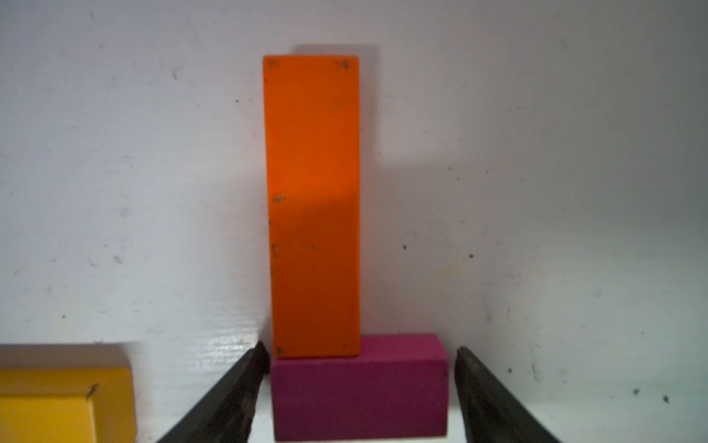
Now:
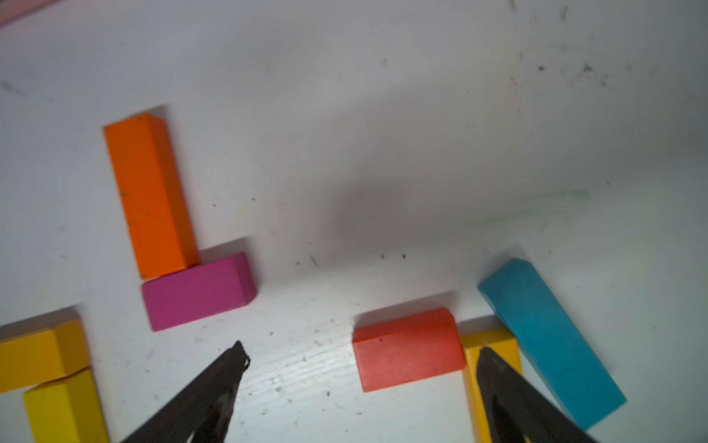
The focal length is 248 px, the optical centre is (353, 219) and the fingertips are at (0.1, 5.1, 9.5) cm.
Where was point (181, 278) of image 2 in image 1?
[344, 371]
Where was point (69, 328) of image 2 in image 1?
[114, 396]
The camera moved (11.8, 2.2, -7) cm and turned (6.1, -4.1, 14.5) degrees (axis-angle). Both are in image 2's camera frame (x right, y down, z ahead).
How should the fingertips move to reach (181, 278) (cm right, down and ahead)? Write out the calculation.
In image 1: (344, 371)
Lens distortion: small
Corrected for the turn = (344, 371) rotated by (-6.1, 4.1, -14.5) degrees = (407, 406)
Disparity in x = 407 - 181 = 226 px
Pixels from centre = 407 - 353 = 54 px
Depth = (focal length * move right - pixels from centre * move ahead) / disparity = (248 * 11.8 - 54 * (-7)) / 226 = (2926.4 - (-378)) / 226 = 3304.4 / 226 = 14.6 cm
Right of the camera ≈ -10.1 cm
Down from the camera ≈ 3.2 cm
From the fingertips = (right, down, depth) - fingertips = (-10.1, 3.2, 14.6) - (0.1, 5.1, 9.5) = (-10.2, -1.9, 5.1) cm
Would the fingertips close on that exact spot? no
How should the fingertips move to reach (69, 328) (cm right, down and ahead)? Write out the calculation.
In image 1: (114, 396)
Lens distortion: small
Corrected for the turn = (114, 396) rotated by (-6.1, 4.1, -14.5) degrees = (181, 483)
Disparity in y = 483 - 328 = 155 px
Pixels from centre = 483 - 219 = 264 px
Depth = (focal length * move down - pixels from centre * move ahead) / disparity = (248 * 2.2 - 264 * (-7)) / 155 = (545.6 - (-1848)) / 155 = 2393.6 / 155 = 15.4 cm
Right of the camera ≈ -17.7 cm
Down from the camera ≈ 6.3 cm
From the fingertips = (right, down, depth) - fingertips = (-17.7, 6.3, 15.4) - (0.1, 5.1, 9.5) = (-17.8, 1.2, 5.9) cm
Would the fingertips close on that exact spot? no
